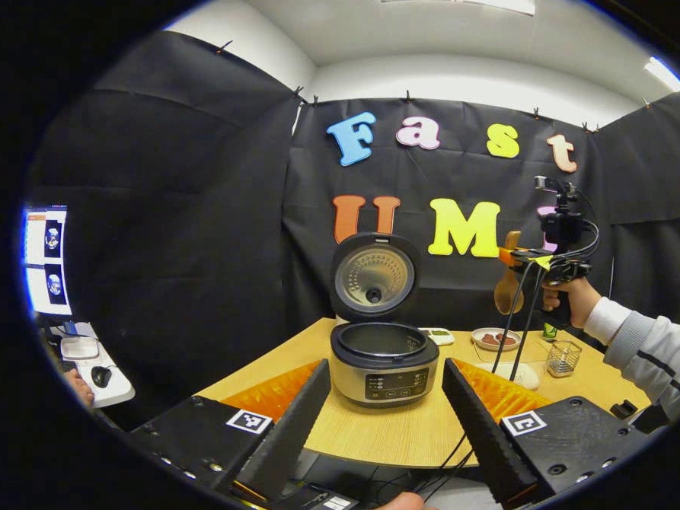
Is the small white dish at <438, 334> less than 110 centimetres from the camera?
yes
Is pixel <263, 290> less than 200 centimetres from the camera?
yes
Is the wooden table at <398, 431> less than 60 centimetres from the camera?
yes
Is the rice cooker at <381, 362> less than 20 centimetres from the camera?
no
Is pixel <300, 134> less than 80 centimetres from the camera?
no
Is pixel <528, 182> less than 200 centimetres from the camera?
yes
